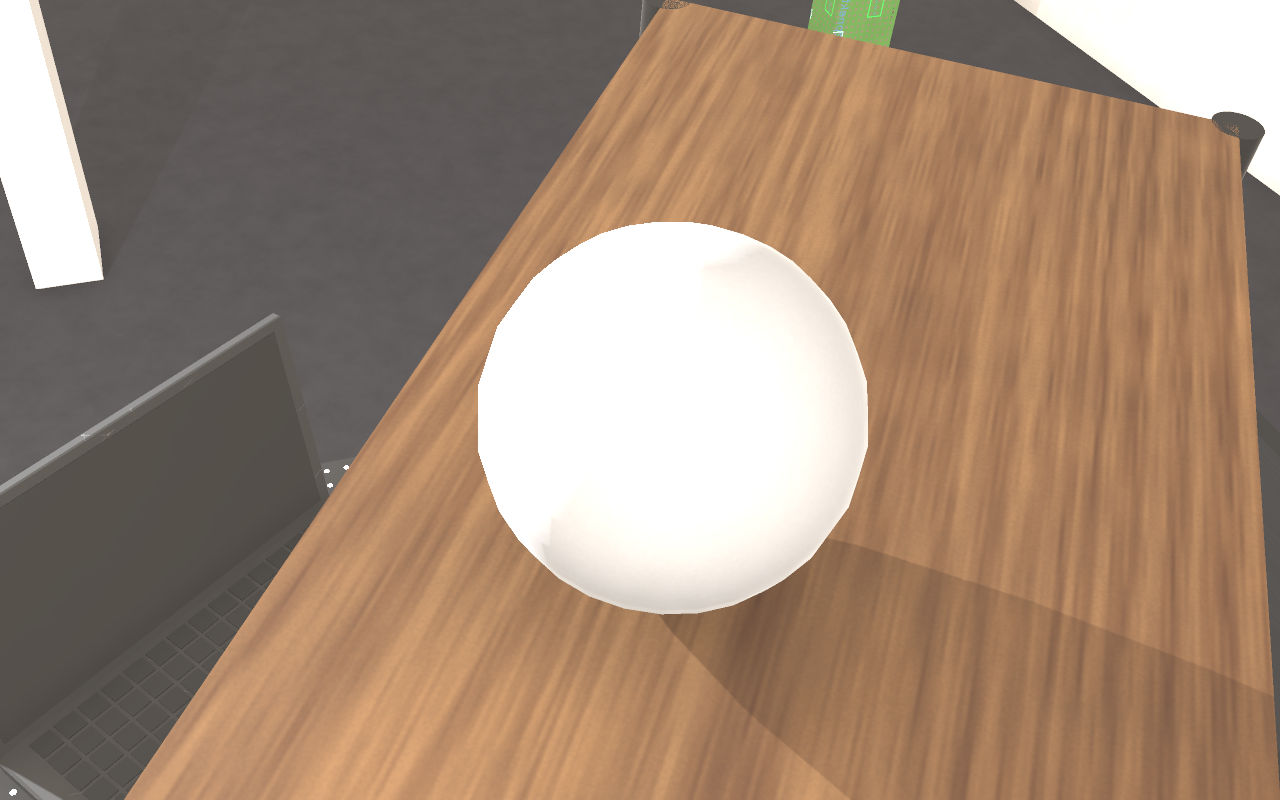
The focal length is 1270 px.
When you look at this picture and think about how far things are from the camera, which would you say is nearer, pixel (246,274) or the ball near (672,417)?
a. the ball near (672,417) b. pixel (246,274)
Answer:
a.
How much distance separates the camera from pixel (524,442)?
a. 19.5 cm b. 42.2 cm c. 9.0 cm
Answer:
a.
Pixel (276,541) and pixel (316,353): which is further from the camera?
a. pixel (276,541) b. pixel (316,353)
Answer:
b.
